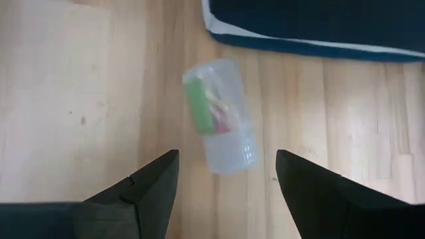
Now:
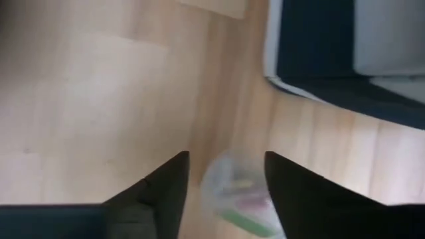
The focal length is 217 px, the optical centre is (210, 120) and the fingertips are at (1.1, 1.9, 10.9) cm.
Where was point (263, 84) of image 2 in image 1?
[206, 39]
